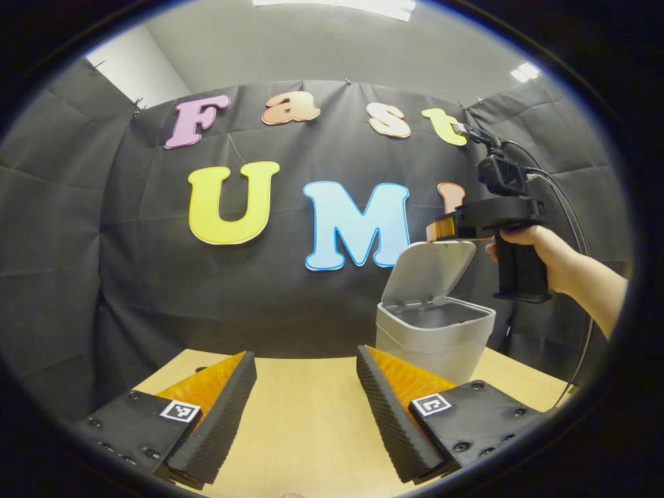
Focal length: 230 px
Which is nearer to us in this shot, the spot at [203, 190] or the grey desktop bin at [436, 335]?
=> Should be the grey desktop bin at [436, 335].
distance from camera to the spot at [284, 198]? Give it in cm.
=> It's roughly 75.6 cm from the lens.
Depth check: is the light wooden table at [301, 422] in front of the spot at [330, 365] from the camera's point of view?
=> yes
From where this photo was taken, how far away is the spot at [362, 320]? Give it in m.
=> Close to 0.755 m.
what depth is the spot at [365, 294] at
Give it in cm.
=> Around 76.3 cm.
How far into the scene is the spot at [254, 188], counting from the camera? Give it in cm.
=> I'd estimate 74.3 cm.
